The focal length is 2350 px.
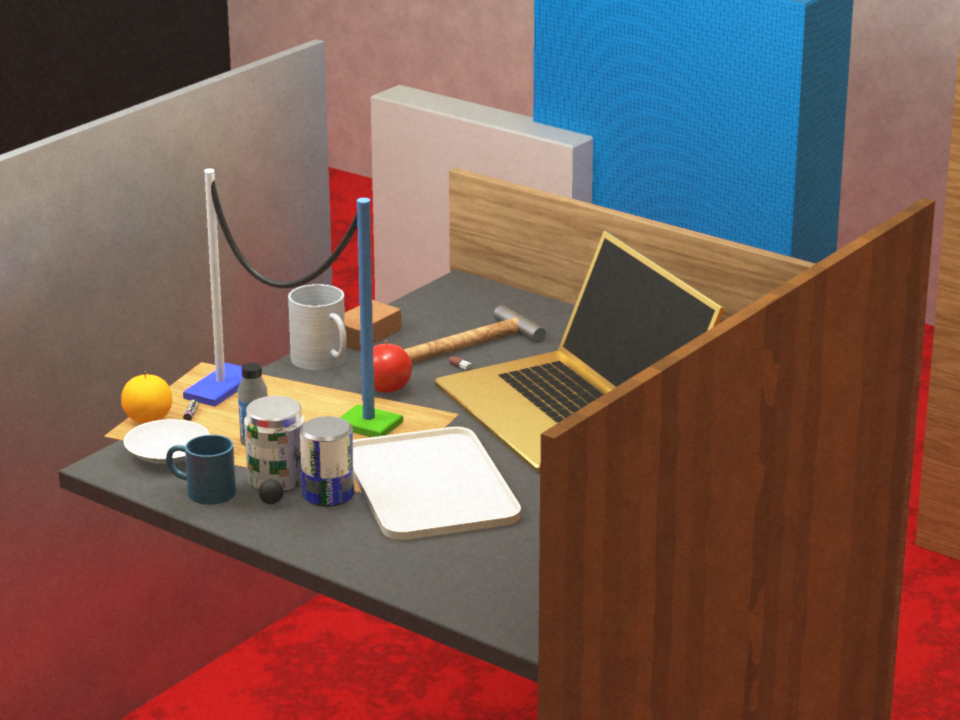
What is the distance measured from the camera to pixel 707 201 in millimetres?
4590

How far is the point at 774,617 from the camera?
3403 mm

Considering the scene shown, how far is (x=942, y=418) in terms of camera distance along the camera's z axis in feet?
14.953

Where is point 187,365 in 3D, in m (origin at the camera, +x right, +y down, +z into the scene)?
(-0.504, 0.009, 4.051)

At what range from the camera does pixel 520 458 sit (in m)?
3.441

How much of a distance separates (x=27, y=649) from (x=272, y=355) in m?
0.698

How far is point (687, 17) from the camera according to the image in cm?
447.1

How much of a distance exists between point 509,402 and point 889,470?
23.30 inches

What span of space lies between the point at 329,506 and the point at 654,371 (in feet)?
1.960

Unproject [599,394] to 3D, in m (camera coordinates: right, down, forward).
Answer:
(0.184, 0.053, 3.611)

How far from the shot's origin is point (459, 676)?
4.275 metres

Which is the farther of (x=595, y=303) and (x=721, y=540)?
(x=595, y=303)

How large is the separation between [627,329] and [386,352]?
37.3cm

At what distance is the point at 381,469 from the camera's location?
134.22 inches

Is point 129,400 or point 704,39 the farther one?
point 704,39

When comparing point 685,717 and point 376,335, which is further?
point 376,335

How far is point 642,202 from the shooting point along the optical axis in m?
4.689
